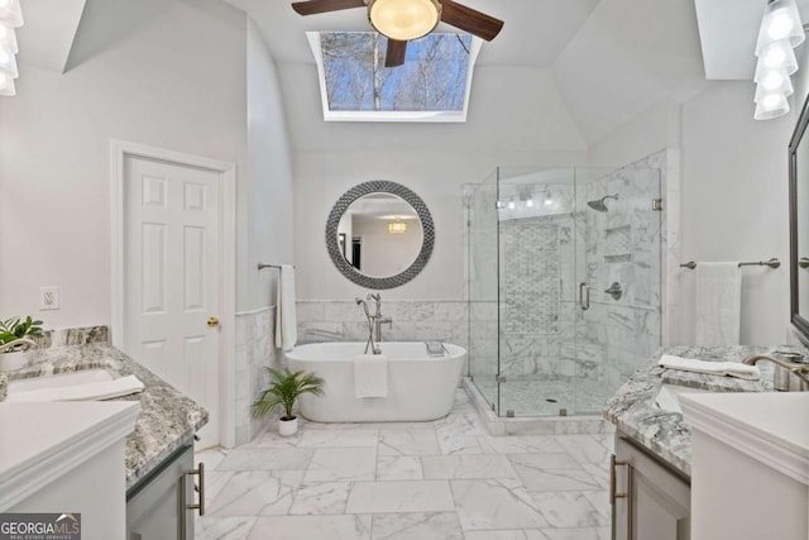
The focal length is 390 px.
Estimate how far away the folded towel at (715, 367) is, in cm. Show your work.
Edges: (658, 360), (760, 373)
Real size ≈ 37.9 cm
Size in pixels = sqrt((760 - 658)^2 + (373 - 360)^2) = 103 px
Distance = focal length * real size / size in pixels = 390 * 37.9 / 103 = 143.5 cm
